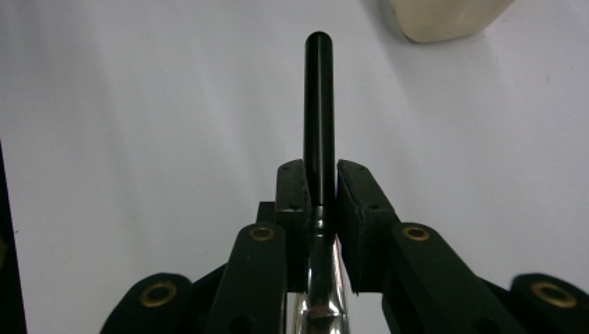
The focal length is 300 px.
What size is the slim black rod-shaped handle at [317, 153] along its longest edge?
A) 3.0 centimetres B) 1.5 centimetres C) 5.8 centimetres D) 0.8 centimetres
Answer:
C) 5.8 centimetres
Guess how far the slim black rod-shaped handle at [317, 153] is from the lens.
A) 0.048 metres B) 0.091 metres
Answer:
B) 0.091 metres
